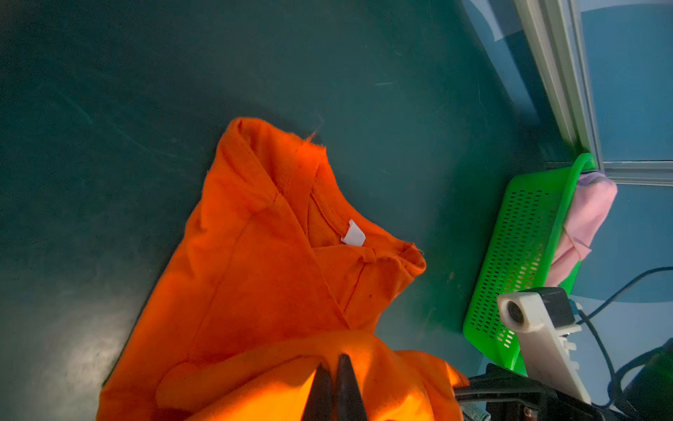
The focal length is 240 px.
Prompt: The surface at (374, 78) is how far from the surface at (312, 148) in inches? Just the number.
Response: 4

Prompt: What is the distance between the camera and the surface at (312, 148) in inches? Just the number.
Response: 7

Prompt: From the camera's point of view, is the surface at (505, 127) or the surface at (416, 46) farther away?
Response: surface at (505, 127)

